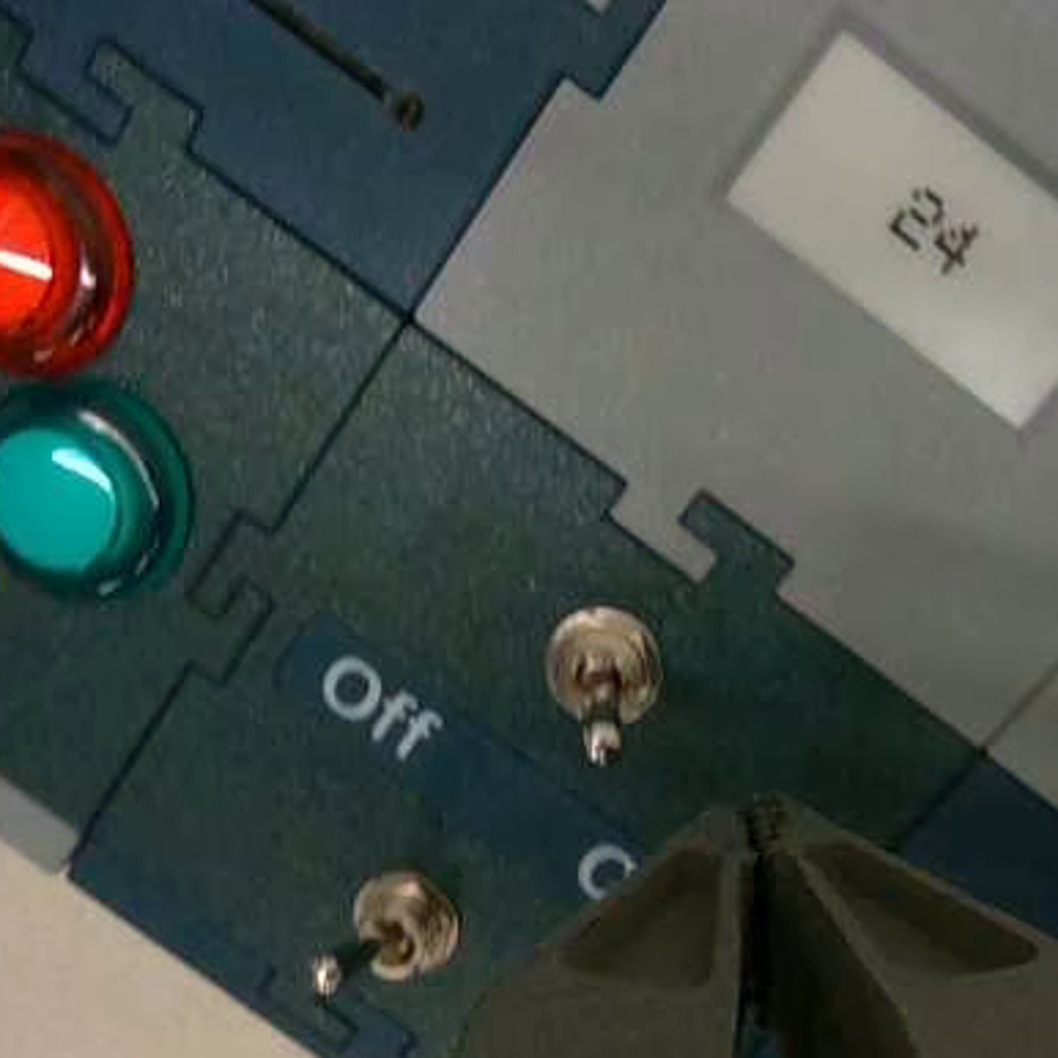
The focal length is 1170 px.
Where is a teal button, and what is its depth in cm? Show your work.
Position in the image: (78, 456)
Edges: (83, 385), (83, 590)
Apparent size = 590 - 385 = 205 px
Physical size ≈ 2.9 cm
Depth = focal length · physical size / apparent size = 1170 · 2.9 / 205 = 16.6 cm
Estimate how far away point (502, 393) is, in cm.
16.1
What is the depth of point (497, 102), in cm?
15.1
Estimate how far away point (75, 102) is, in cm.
15.7
